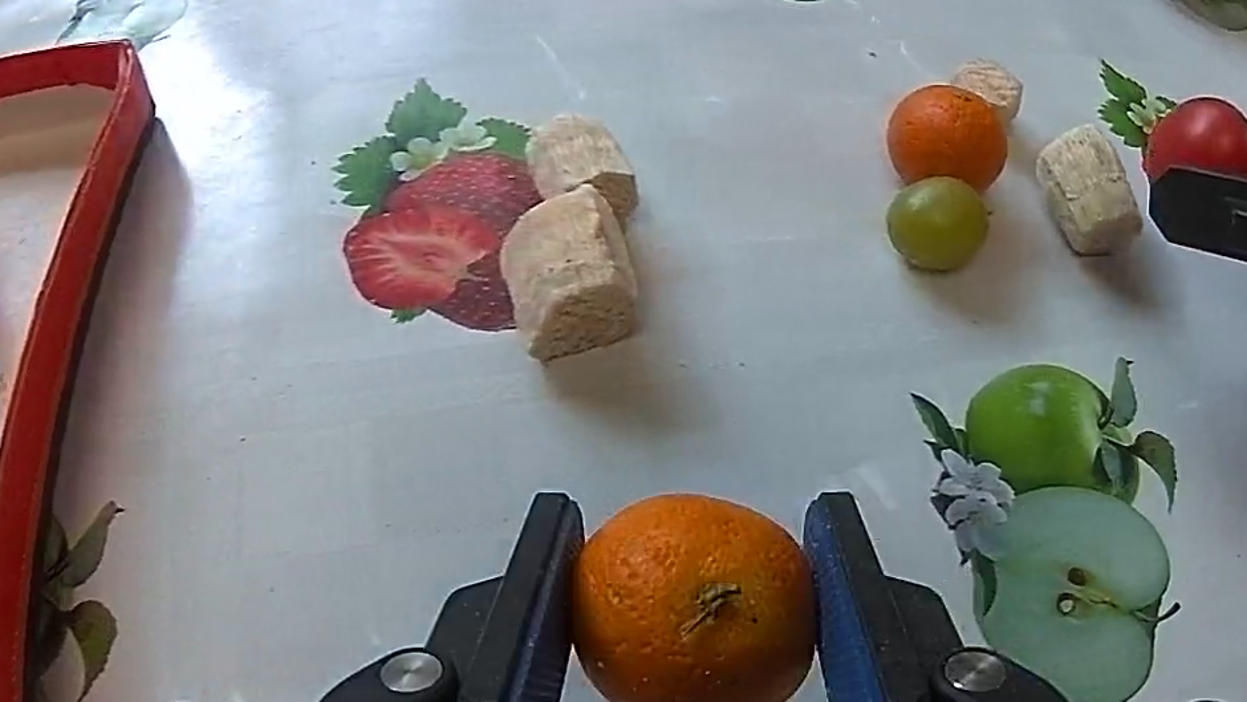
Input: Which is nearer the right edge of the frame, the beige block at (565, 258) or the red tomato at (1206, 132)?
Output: the red tomato
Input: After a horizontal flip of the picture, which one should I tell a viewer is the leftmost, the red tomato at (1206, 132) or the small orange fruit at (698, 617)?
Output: the red tomato
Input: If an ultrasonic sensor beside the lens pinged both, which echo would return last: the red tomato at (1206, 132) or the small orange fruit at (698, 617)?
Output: the red tomato
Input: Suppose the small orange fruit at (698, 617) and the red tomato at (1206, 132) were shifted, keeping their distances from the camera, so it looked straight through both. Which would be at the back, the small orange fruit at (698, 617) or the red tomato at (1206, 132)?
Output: the red tomato
